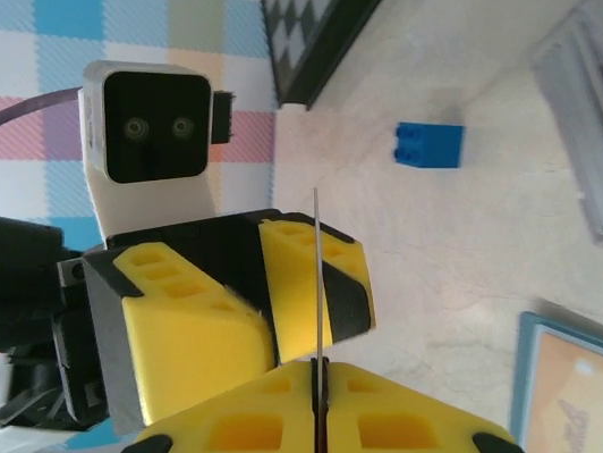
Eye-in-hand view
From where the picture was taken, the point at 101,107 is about 16.0 centimetres away.
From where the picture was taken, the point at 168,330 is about 11.3 centimetres away.
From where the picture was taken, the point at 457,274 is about 34.3 centimetres away.
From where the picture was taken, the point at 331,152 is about 53.6 centimetres away.
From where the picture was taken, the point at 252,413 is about 7.0 centimetres away.
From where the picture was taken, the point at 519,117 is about 28.1 centimetres away.
